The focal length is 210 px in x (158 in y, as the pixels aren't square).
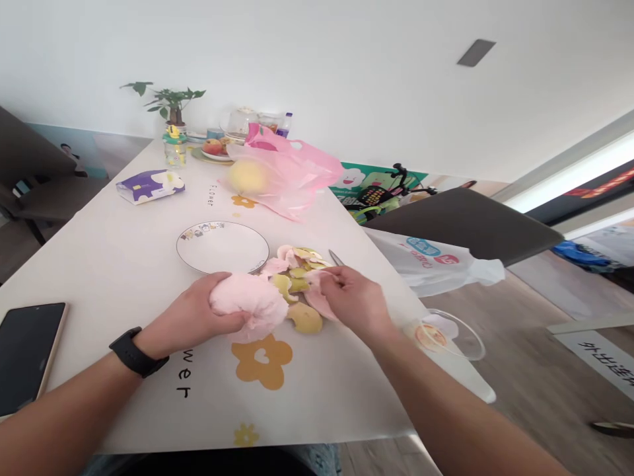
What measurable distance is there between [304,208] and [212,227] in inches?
11.11

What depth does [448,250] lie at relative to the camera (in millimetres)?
898

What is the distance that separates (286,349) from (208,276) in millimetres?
203

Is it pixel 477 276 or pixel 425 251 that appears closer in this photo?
pixel 477 276

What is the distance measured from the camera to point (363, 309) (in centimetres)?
28.4

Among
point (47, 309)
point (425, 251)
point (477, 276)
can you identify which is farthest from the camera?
point (425, 251)

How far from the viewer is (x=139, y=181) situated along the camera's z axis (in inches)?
17.45

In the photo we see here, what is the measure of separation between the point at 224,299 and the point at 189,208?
43.3cm

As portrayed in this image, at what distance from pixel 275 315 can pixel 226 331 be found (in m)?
0.079

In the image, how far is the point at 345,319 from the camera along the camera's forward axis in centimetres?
28.0

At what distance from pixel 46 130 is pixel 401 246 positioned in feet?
6.751

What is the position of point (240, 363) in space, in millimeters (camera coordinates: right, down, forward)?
(-108, 251, 289)

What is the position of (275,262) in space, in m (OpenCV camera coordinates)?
(-0.086, 0.069, 0.440)

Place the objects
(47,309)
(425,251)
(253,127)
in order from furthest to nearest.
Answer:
1. (425,251)
2. (253,127)
3. (47,309)

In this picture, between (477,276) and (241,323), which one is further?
(477,276)

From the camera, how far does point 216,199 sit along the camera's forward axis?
610 millimetres

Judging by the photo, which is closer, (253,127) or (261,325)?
(261,325)

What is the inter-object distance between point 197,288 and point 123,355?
125mm

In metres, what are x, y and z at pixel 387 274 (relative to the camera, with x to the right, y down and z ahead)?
(0.155, 0.117, 0.607)

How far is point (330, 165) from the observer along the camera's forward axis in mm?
563

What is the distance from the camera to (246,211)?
627mm

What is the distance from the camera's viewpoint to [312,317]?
0.396 metres

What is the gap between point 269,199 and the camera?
0.630 metres
